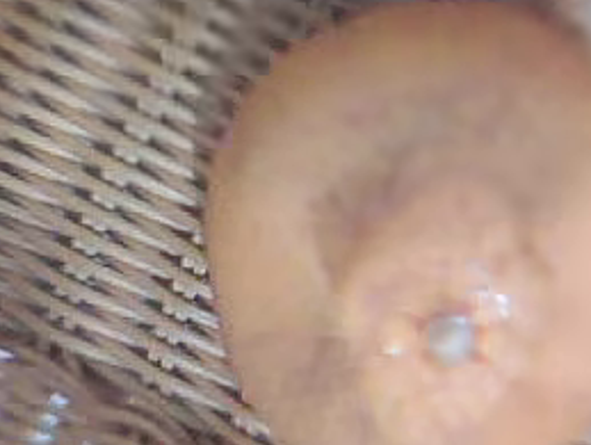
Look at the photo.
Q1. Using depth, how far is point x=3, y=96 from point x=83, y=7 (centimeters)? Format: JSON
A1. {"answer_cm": 2.3}

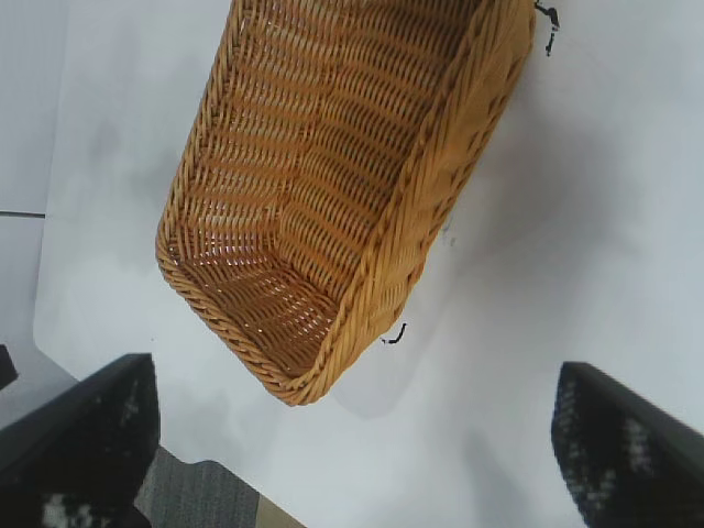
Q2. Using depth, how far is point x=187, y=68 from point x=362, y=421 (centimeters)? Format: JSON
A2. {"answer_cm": 35.3}

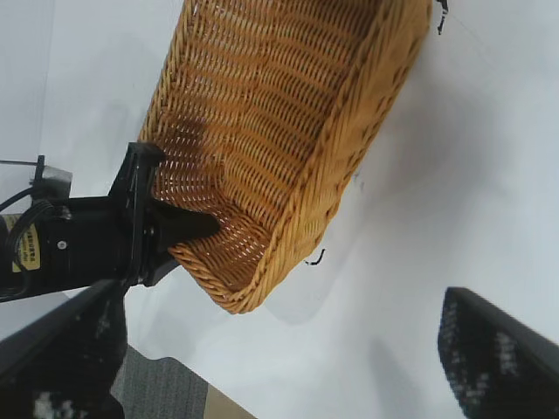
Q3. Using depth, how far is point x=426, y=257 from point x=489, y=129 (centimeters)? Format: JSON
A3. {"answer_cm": 9.5}

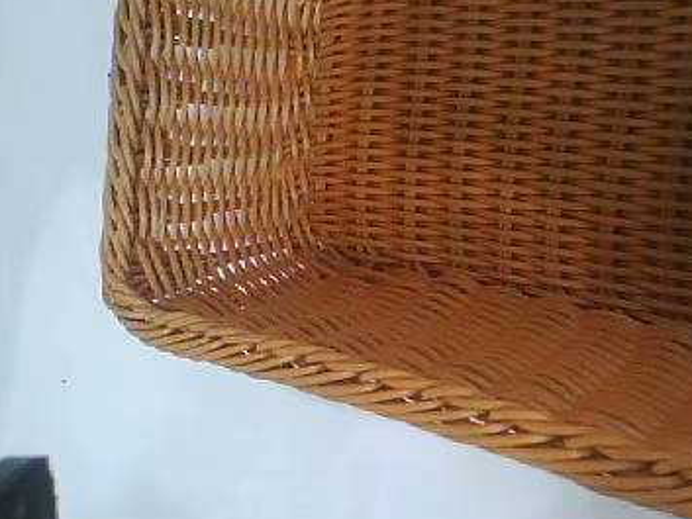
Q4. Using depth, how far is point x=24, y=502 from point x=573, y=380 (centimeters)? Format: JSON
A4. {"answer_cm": 18.2}

